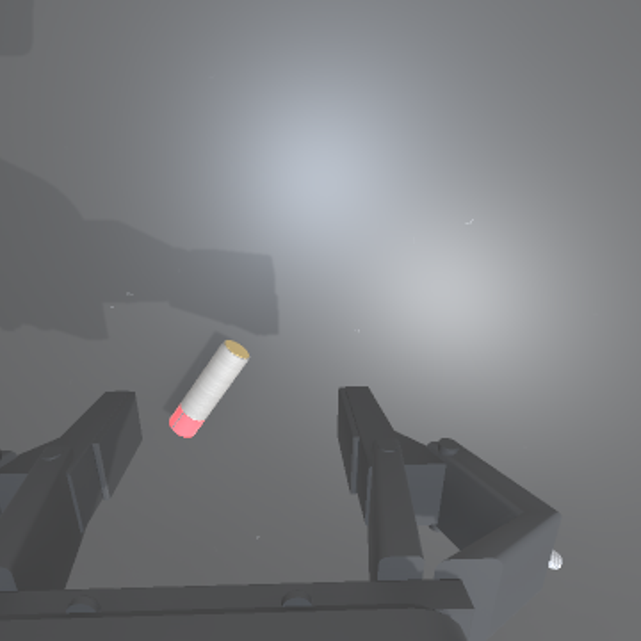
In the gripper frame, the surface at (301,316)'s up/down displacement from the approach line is 0.6 inches up.
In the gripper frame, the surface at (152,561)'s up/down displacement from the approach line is 5.3 inches down.
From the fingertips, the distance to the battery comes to 1.9 inches.
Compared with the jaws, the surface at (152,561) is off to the left.
